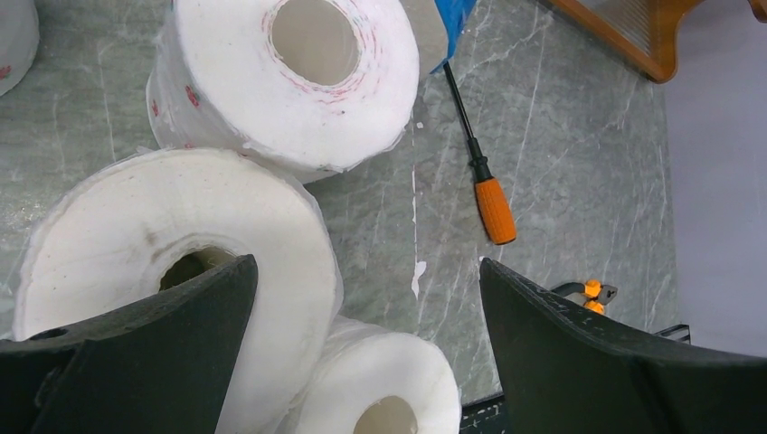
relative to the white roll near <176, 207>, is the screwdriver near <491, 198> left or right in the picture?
right
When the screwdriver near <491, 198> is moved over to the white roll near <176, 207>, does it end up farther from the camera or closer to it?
closer
